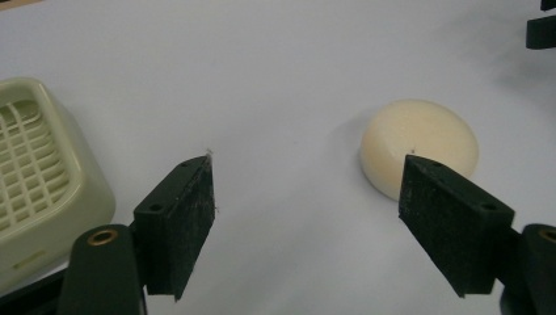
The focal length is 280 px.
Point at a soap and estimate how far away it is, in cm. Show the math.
Pixel: (420, 145)
Opposite edges: (361, 161), (470, 128)
Size in the image = sqrt((470 - 361)**2 + (161 - 128)**2) = 114 px
True size ~ 6.8 cm
Depth = focal length * true size / size in the image = 280 * 6.8 / 114 = 16.7 cm
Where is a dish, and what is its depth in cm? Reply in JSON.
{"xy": [39, 177], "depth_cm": 16.2}
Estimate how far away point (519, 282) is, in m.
0.060
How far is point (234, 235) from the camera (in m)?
0.164
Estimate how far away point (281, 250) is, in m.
0.160
